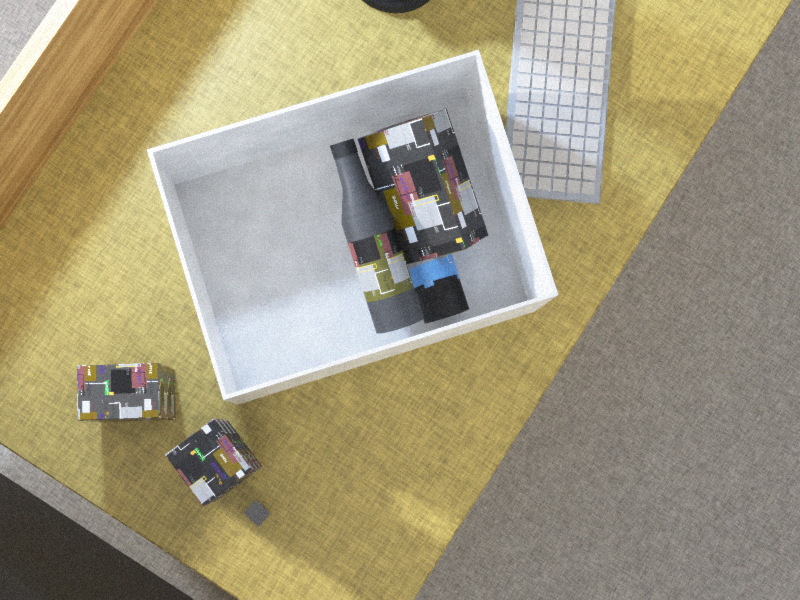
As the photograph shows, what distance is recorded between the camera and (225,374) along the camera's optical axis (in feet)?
5.849

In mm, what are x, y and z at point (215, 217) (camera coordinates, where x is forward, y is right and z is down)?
(1925, -238, -106)

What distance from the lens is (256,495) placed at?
1.896m

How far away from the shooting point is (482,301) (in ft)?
6.319

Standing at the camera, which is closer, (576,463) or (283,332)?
(283,332)

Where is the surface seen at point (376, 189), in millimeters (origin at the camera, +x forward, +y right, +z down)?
(1800, -28, -133)

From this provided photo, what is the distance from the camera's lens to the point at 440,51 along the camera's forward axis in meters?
1.958

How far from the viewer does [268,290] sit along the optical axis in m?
1.918

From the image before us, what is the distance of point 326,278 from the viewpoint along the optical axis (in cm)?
192.2

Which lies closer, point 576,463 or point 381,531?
point 381,531

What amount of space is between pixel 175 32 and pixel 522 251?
54.0cm

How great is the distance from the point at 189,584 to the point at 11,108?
133.0 cm

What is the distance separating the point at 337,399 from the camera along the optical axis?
1911 mm

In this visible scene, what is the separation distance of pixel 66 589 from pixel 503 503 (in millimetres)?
939

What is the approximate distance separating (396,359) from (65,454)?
0.437 m

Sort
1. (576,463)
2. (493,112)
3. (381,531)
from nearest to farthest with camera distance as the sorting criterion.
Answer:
(493,112) < (381,531) < (576,463)

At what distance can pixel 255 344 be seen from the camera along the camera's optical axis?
1.911 m

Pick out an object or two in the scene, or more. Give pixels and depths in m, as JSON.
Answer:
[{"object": "block", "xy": [257, 512], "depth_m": 1.878}]
